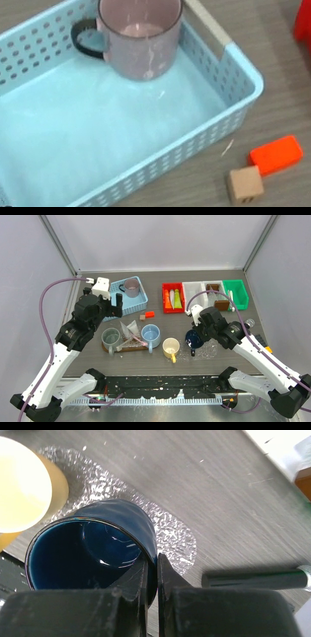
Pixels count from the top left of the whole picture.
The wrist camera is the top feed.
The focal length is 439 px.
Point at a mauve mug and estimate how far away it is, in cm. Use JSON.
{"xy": [140, 24], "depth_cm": 49.9}
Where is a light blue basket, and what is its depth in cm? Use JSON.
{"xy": [74, 130], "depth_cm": 50.7}
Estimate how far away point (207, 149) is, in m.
0.492
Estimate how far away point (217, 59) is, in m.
0.470
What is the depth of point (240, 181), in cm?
44.6
